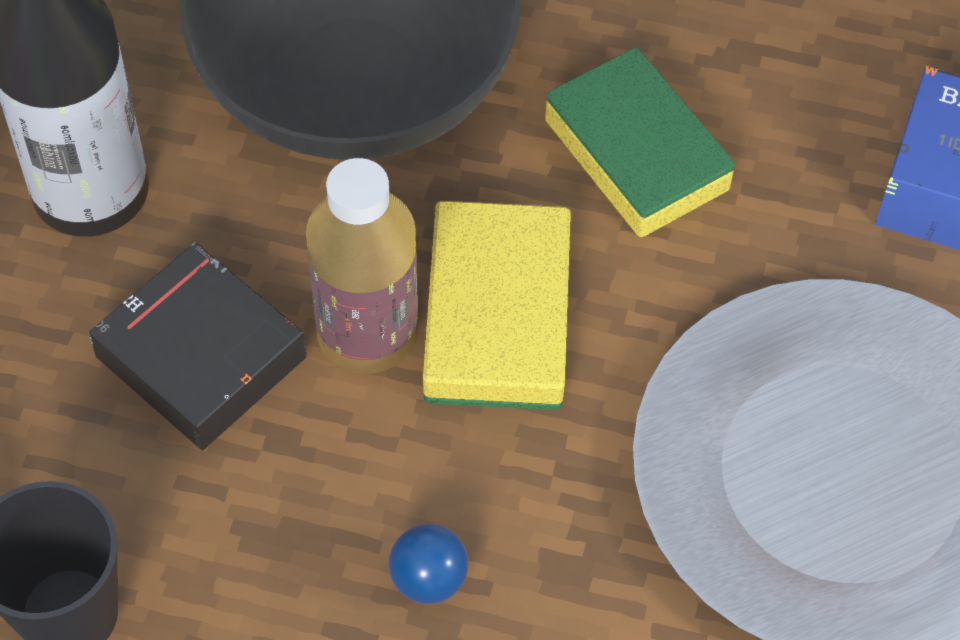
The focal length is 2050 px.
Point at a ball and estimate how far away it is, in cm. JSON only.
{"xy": [428, 563], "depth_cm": 100.0}
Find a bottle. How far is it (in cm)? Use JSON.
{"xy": [363, 270], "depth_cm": 100.9}
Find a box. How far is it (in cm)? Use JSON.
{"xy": [198, 345], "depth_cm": 107.1}
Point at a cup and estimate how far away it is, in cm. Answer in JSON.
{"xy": [57, 563], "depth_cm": 102.5}
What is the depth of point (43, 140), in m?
1.06
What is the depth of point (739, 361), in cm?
109.2
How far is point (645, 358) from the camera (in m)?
1.10
